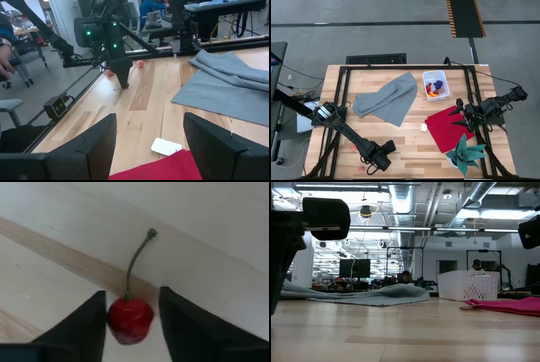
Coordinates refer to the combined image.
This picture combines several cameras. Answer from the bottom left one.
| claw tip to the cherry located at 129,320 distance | 18 millimetres |
